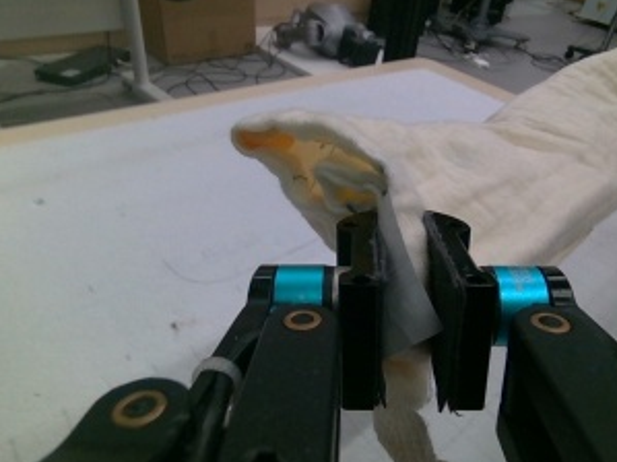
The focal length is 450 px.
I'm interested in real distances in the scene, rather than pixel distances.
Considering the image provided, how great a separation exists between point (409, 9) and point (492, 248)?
56.37 inches

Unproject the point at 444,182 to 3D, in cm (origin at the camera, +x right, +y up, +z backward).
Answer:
(4.3, 1.5, -13.7)

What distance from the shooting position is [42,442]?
20.0 centimetres

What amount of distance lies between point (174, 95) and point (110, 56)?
42.8 centimetres

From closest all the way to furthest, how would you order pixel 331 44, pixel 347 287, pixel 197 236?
pixel 347 287 < pixel 197 236 < pixel 331 44

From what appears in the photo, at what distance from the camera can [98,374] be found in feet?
0.742

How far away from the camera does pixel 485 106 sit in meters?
0.547

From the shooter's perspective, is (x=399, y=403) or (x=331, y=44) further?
(x=331, y=44)

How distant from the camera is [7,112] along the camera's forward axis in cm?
181.7

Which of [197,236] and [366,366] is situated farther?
[197,236]

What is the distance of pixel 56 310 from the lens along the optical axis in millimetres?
255

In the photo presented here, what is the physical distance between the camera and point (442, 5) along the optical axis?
335.0cm

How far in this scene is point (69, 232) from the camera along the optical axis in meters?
0.307

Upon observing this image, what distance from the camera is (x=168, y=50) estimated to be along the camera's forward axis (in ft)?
7.526

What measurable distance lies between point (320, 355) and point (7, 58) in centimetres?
270.2

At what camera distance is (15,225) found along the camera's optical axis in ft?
1.013

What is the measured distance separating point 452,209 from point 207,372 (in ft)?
0.296

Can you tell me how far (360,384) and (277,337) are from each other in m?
0.023

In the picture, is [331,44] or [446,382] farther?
[331,44]

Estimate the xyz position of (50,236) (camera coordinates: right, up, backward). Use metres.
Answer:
(-0.163, -0.003, -0.303)

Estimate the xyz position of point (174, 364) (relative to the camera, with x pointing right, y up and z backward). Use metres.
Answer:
(-0.066, -0.067, -0.233)

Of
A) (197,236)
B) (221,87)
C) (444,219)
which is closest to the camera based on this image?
(444,219)

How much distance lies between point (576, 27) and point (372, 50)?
2.954 meters
